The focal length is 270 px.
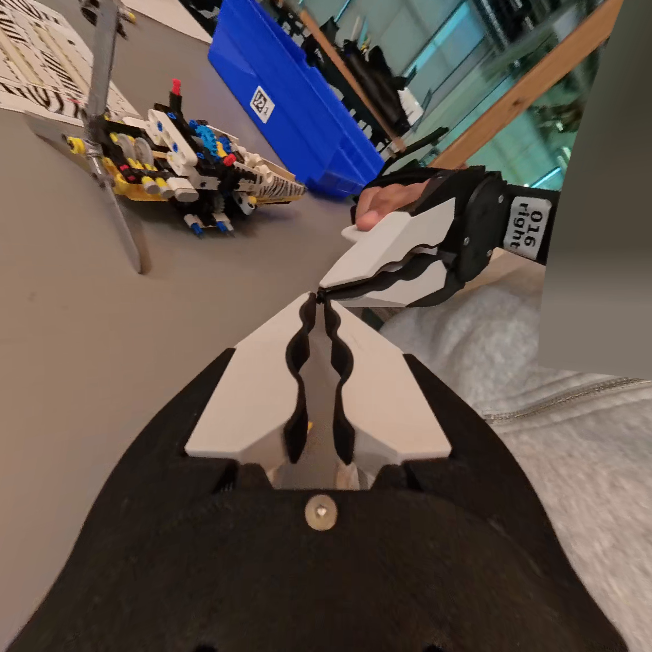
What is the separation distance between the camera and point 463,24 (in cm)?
490.7

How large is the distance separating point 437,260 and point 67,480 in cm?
21.9

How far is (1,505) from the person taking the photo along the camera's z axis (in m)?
0.091

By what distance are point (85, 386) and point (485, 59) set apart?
7388 mm

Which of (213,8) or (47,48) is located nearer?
(47,48)

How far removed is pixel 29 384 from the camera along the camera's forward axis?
0.363 feet

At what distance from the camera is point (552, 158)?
16.025 feet

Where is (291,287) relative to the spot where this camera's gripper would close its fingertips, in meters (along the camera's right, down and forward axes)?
(-0.035, -0.025, 0.126)

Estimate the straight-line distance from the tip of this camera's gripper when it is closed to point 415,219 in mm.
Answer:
70

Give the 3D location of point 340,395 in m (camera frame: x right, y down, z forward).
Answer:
(0.004, 0.020, 0.080)

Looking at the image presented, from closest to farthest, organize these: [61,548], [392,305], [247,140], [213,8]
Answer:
[61,548], [392,305], [247,140], [213,8]

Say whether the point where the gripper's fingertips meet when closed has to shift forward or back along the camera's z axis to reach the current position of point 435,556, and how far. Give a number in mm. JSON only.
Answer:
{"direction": "back", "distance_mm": 108}

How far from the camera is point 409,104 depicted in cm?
215.7

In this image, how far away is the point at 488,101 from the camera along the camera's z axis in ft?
14.920

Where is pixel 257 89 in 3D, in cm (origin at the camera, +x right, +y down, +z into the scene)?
(-10.5, -36.1, 41.8)

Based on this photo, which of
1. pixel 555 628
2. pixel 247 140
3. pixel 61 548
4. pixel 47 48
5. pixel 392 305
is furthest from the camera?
pixel 247 140

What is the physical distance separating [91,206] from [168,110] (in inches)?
3.10

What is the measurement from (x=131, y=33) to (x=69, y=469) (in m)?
0.458

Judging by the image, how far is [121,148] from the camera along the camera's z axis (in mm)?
158

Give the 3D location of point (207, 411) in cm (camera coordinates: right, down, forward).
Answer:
(-3.2, 2.3, 7.4)

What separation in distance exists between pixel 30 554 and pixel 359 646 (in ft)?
0.392

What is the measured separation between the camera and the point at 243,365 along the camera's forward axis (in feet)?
0.291

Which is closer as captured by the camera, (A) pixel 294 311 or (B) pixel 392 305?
(A) pixel 294 311

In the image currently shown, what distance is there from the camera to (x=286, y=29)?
3.610 m

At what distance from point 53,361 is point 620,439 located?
0.279 meters

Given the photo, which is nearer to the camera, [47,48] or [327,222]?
[47,48]

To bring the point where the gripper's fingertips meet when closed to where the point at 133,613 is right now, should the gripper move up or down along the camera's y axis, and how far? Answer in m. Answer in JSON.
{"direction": "down", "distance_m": 0.056}
